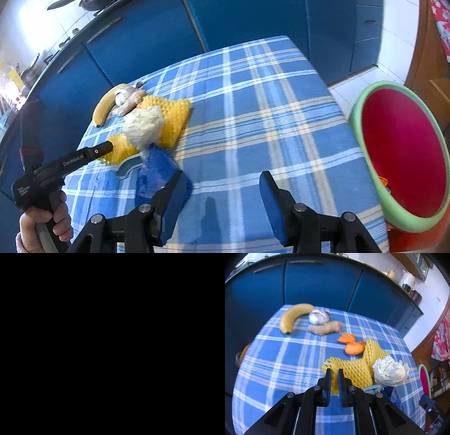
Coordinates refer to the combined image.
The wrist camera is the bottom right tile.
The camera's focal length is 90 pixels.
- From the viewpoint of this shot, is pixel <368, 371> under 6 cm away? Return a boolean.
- false
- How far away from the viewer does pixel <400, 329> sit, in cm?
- The range from the camera to pixel <400, 329> is 91 cm.
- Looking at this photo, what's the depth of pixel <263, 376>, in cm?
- The depth of pixel <263, 376> is 11 cm.
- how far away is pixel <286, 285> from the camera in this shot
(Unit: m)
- The distance between the lens and pixel <286, 285> is 0.29 m.
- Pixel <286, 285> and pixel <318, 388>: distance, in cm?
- In the real scene, pixel <286, 285> and pixel <318, 388> are separated by 46 cm, point to point.
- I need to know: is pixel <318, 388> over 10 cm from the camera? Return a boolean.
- false
